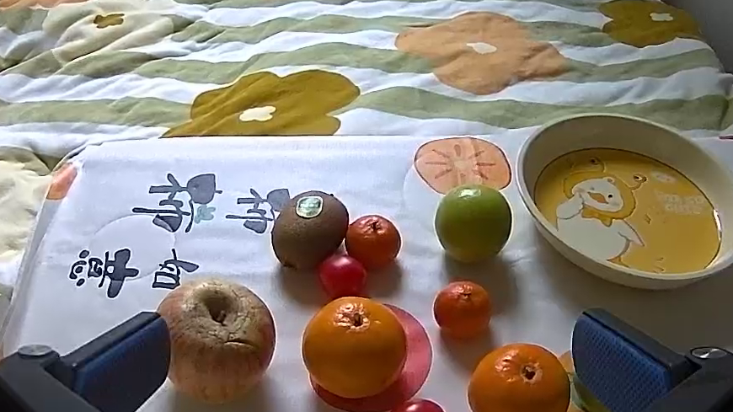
Operator: If the arm swaps the places of the green apple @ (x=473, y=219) and the kiwi, which way does the green apple travel in the image, left or right?
Robot: left
Operator: With x increasing to the right across the image, is the x-coordinate of the kiwi greater than that of the green apple?
Robot: no
